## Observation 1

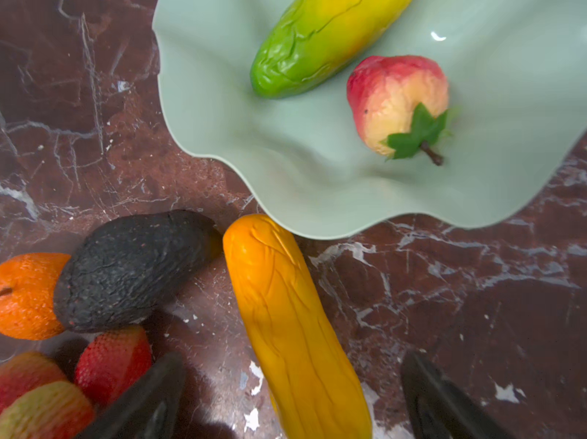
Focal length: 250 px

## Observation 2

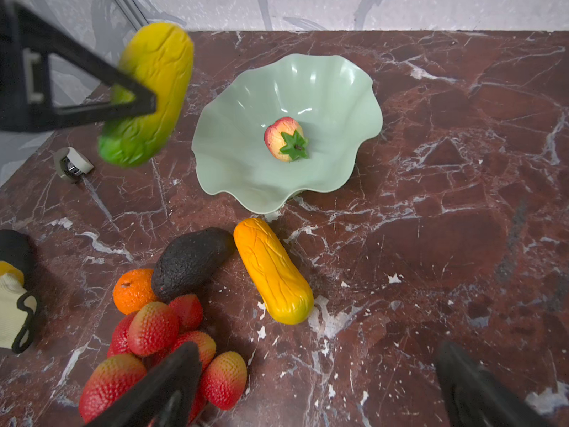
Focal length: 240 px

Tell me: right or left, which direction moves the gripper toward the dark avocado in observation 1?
left
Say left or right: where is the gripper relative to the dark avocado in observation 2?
right
